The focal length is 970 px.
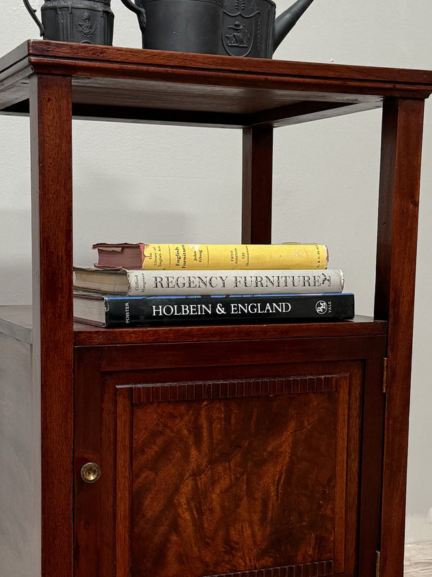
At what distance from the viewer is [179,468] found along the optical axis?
143 centimetres

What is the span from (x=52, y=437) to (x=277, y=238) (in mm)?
1241

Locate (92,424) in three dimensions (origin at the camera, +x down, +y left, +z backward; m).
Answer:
(0.19, 0.18, -1.37)

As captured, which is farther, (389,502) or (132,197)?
(132,197)

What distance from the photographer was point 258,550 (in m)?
1.50

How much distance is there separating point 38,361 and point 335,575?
0.62m

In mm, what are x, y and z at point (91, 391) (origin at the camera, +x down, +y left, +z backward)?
(146, 177, -1362)

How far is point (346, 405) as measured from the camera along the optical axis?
155 cm

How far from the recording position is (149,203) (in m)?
2.34

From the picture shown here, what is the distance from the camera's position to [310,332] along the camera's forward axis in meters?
1.51

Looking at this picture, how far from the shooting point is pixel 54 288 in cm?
132

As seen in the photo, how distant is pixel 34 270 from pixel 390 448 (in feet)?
2.16

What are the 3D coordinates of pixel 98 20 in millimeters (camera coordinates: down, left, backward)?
(-394, 174, -1474)

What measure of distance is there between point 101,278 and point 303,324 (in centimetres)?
32

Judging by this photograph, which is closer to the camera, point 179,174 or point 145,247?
point 145,247

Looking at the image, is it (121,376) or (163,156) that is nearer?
(121,376)

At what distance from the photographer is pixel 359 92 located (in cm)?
152

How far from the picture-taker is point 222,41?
1.47 meters

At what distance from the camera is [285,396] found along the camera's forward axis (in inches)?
59.0

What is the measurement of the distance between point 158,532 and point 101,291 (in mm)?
377

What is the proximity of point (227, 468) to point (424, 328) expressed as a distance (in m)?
1.33
